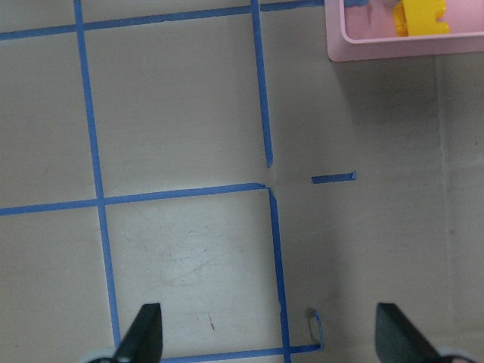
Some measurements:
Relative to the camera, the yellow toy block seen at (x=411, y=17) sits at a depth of 441 millimeters.
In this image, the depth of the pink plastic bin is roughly 470 millimeters.
